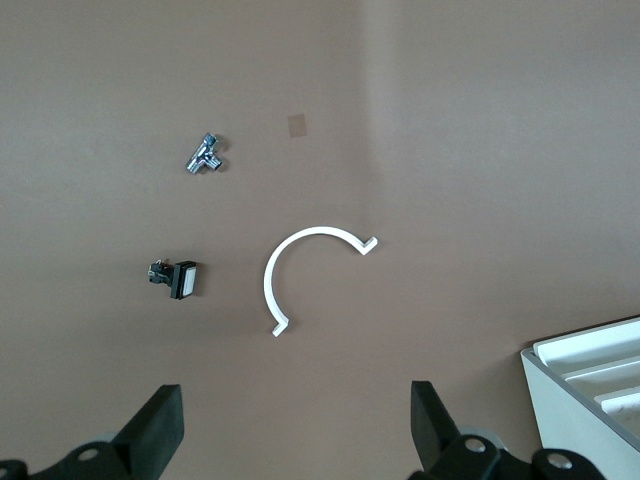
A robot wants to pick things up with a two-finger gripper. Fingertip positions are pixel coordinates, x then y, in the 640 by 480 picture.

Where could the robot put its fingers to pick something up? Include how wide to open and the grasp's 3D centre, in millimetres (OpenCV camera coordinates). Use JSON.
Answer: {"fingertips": [[156, 294], [195, 250]], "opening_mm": 89, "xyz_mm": [-211, 41, 556]}

